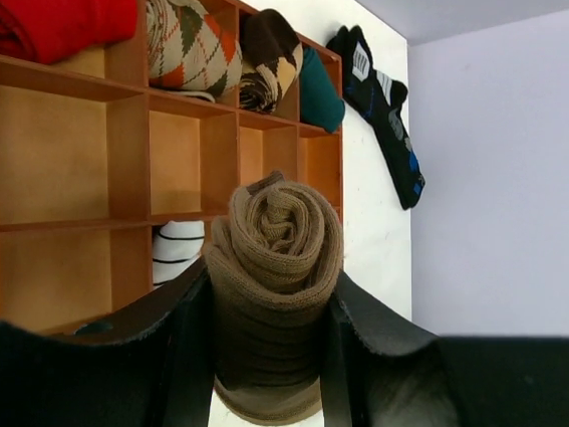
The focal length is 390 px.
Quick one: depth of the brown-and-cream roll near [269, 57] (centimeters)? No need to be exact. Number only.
31

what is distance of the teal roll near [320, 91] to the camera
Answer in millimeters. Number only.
398

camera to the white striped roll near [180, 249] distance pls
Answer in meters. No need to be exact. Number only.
0.26

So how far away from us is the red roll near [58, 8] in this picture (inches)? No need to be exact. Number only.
8

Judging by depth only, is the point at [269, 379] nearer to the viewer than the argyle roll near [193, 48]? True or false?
true

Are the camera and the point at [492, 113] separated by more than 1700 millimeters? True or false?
false

